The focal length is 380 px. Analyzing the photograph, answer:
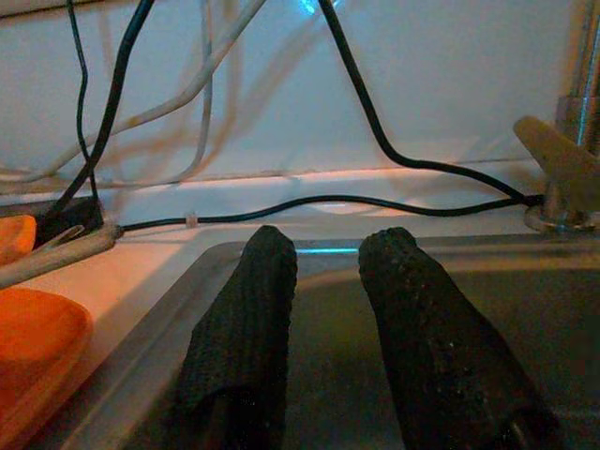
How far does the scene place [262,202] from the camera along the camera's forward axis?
1.114ft

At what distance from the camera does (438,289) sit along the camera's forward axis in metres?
0.07

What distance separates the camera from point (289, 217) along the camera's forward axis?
0.33 m

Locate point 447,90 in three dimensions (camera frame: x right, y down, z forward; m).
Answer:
(0.113, -0.100, 0.286)

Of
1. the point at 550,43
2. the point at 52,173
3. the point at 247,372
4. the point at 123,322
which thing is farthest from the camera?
the point at 52,173

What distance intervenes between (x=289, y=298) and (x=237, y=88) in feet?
0.88

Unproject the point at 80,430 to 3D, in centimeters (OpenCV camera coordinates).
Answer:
(-8.1, 7.7, 13.7)

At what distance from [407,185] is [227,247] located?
15.4 cm

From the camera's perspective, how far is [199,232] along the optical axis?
1.071 ft

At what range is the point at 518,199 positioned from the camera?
287 mm

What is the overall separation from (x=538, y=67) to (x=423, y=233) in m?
0.14

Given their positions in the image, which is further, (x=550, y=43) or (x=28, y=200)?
(x=28, y=200)

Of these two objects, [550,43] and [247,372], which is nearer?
[247,372]

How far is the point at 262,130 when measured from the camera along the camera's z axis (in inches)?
12.82

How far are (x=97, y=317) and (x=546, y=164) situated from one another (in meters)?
0.28

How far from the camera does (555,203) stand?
24.9 centimetres

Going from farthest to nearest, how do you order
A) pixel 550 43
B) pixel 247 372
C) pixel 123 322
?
pixel 550 43 > pixel 123 322 > pixel 247 372

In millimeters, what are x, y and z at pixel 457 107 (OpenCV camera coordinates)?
(122, -88, 289)

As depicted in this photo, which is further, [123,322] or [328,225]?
[328,225]

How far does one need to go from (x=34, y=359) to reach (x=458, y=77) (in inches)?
12.57

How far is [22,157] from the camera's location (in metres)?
0.36

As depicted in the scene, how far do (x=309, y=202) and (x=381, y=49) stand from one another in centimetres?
13.5

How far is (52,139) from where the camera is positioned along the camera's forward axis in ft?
1.13
